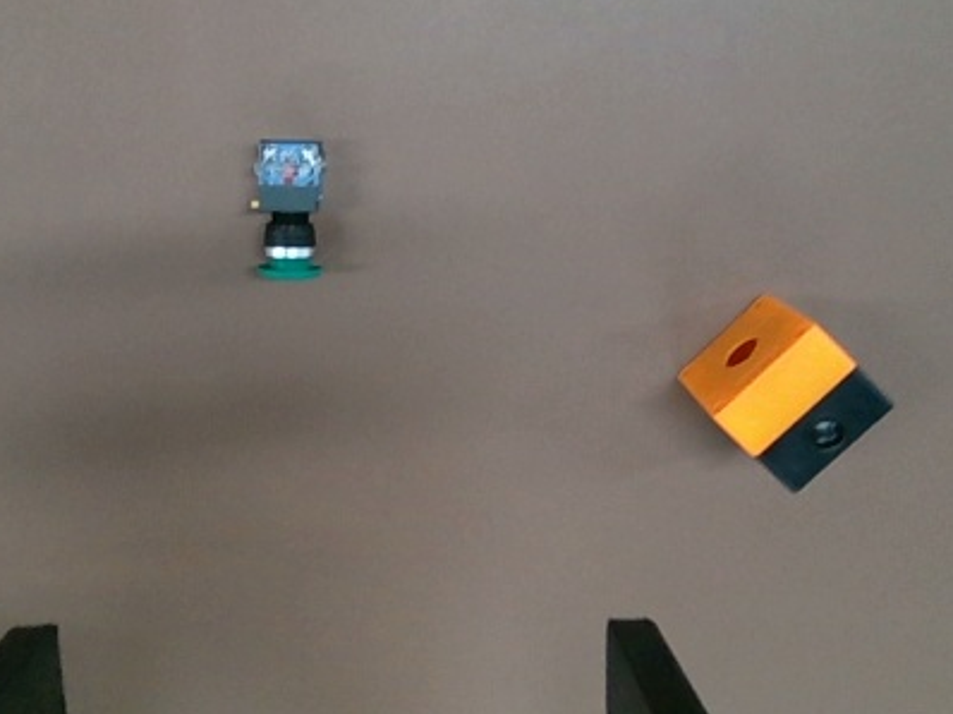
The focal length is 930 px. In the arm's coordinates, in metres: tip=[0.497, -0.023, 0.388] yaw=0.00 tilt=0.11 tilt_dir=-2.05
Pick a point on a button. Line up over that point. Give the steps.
Button: at (290, 214)
Going straight down, the gripper lands at: (404, 258)
Error right in the picture ≈ -0.062 m
Error up in the picture ≈ 0.030 m
Picture right, in the arm's axes = (cos(yaw), sin(yaw)) = (cos(0.00), sin(0.00)) = (1.000, 0.000)
Picture up, in the arm's axes = (-sin(yaw), cos(yaw)) = (0.000, 1.000)
Move = error right × picture right + error up × picture up = -0.062 × (1.000, 0.000) + 0.030 × (0.000, 1.000) = (-0.062, 0.030) m
Goal = tip + move = (0.497, -0.023) + (-0.062, 0.030) = (0.435, 0.007) m
Distance to move = √((-0.062)² + 0.030²) = 0.069 m
Already lined up (within 0.02 m)? 0.069 ≥ 0.02, so no
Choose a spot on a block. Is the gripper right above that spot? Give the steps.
Block: at (781, 389)
Going straight down, the gripper lands at: (404, 258)
Error right in the picture ≈ 0.200 m
Error up in the picture ≈ -0.059 m
Picture right, in the arm's axes = (cos(yaw), sin(yaw)) = (cos(0.00), sin(0.00)) = (1.000, 0.000)
Picture up, in the arm's axes = (-sin(yaw), cos(yaw)) = (0.000, 1.000)
Move = error right × picture right + error up × picture up = 0.200 × (1.000, 0.000) + (-0.059) × (0.000, 1.000) = (0.200, -0.059) m
Goal = tip + move = (0.497, -0.023) + (0.200, -0.059) = (0.697, -0.082) m
Distance to move = √(0.200² + (-0.059)²) = 0.209 m
Lined up (within 0.02 m)? 0.209 ≥ 0.02, so no
